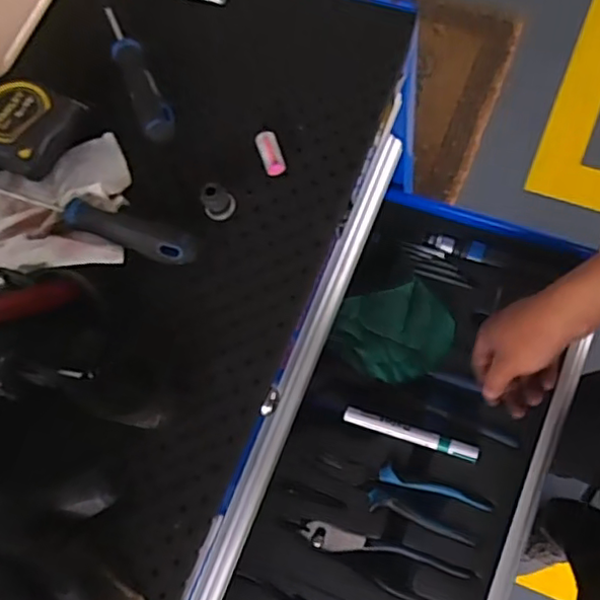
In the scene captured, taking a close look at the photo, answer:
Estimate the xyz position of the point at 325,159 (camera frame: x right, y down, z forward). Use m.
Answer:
(0.021, -0.106, 0.487)

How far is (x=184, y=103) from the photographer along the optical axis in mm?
518

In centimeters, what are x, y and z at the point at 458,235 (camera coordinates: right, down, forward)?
(18.1, -7.2, 70.5)

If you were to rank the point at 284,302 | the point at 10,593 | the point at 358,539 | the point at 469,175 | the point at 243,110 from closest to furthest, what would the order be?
1. the point at 10,593
2. the point at 284,302
3. the point at 243,110
4. the point at 358,539
5. the point at 469,175

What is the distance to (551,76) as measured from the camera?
1540 millimetres

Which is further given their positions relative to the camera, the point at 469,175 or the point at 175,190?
the point at 469,175

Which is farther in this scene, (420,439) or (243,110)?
(420,439)

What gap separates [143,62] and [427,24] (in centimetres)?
126.7

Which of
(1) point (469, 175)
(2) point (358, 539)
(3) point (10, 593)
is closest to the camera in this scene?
(3) point (10, 593)

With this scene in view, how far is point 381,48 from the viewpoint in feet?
1.688

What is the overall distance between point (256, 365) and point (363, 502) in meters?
0.257

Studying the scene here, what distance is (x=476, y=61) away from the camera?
1503 millimetres

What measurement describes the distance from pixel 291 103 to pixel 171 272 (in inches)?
6.50

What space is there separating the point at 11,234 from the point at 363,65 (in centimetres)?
29.8

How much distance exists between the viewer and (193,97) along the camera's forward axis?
51.8 cm

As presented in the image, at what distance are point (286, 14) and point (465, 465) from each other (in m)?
0.451

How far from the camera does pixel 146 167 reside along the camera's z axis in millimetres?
510

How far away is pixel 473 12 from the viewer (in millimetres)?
1531

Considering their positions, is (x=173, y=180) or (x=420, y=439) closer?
(x=173, y=180)

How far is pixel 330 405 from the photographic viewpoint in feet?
2.127

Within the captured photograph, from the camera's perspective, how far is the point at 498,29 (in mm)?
1501

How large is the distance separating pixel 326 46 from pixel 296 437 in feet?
1.217

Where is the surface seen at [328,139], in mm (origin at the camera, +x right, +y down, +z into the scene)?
(23, -122, 492)
